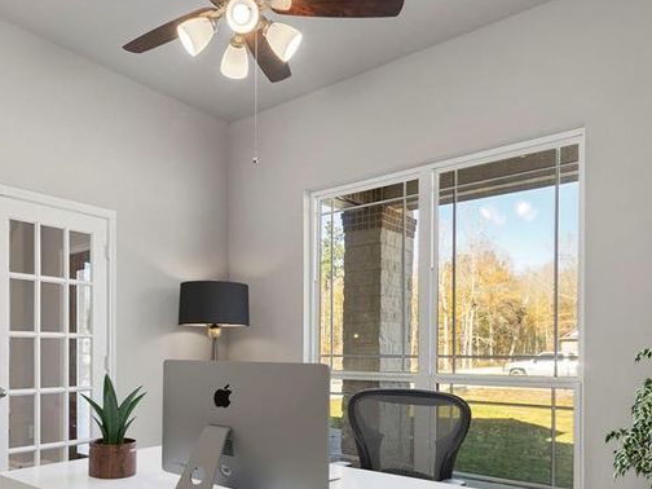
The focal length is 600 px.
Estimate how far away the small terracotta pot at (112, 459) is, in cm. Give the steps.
Opposite edges: (88, 459), (137, 459)
True size ≈ 17.3 cm
Apparent size = 137 − 88 = 49 px
Distance = focal length × true size ÷ apparent size = 600 × 17.3 ÷ 49 = 211.8 cm
